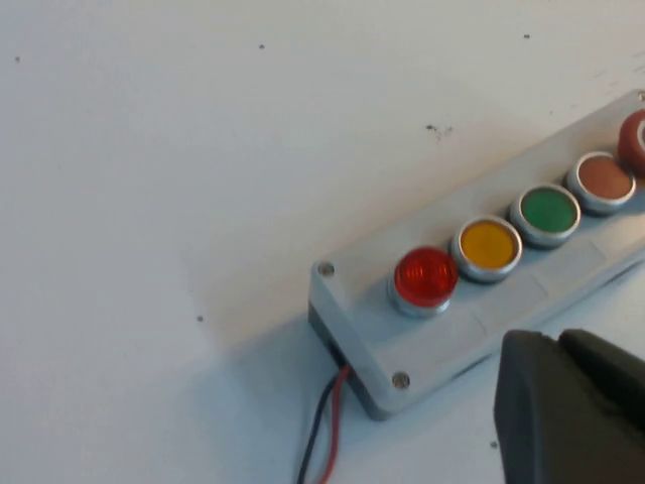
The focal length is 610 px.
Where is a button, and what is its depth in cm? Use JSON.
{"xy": [487, 246], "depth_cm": 26.0}
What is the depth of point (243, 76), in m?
0.391
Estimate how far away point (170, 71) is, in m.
0.392
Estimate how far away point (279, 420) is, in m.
0.299
